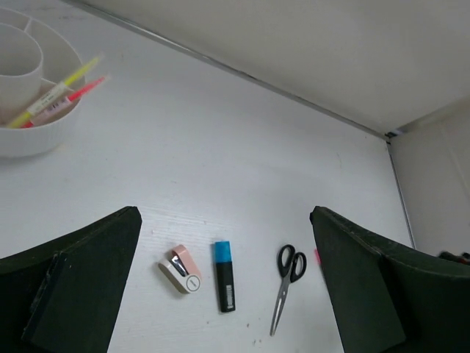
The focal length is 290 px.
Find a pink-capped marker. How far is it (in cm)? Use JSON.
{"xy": [66, 102], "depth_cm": 31.4}
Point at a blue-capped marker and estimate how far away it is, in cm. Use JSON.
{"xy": [224, 268], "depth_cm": 44.1}
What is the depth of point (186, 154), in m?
0.489
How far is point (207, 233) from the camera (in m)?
0.462
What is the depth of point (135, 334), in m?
0.360
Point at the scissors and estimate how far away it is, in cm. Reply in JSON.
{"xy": [289, 268], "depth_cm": 52.2}
